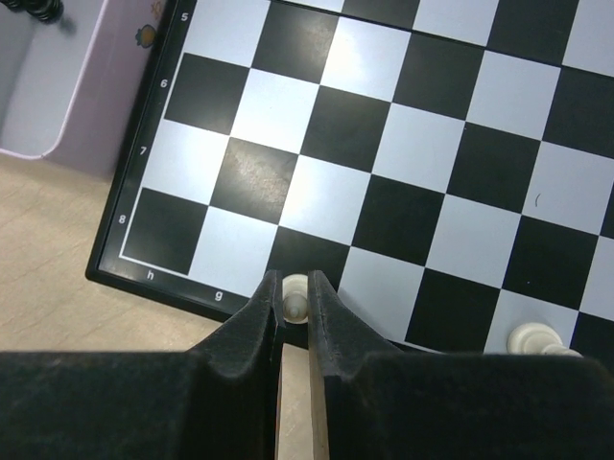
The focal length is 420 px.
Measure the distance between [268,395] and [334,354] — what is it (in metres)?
0.014

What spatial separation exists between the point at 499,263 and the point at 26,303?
0.219 metres

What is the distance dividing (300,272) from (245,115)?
7.2 cm

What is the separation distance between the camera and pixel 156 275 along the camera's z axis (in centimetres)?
17.9

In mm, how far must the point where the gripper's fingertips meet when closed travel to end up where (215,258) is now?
45

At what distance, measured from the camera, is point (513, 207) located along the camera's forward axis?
170 millimetres

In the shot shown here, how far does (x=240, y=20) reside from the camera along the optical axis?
0.184 m

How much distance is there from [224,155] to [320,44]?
0.063 metres

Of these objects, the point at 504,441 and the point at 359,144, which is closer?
the point at 504,441

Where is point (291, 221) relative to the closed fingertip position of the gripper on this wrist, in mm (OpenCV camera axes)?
(-3, -21, 27)

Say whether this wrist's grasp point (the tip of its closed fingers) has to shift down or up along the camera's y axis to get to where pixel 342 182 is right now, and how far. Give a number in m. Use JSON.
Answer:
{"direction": "up", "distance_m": 0.038}

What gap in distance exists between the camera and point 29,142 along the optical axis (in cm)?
20.3

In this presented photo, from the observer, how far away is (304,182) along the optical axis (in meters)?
0.177

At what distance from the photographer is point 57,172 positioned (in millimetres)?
203

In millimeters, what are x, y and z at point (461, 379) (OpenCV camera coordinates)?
(12, 12, 32)

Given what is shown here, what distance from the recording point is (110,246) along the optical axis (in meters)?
0.181

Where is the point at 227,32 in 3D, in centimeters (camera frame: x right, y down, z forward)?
(-3.5, -8.8, 18.4)

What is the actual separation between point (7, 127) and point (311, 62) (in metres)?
0.155

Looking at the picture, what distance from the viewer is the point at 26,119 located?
204 millimetres

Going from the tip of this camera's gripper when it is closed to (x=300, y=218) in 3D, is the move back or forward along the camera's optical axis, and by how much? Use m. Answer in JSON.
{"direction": "forward", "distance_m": 0.027}

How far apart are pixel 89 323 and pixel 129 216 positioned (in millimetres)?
59

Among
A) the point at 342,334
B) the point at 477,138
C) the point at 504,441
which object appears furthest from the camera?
the point at 477,138

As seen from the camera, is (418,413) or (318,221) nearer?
(418,413)

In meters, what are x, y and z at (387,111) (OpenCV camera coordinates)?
(0.034, -0.050, 0.177)

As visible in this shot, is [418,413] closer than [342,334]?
Yes

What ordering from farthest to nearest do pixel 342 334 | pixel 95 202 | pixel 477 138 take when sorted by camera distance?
pixel 95 202
pixel 477 138
pixel 342 334

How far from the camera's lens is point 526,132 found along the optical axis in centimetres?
17.2
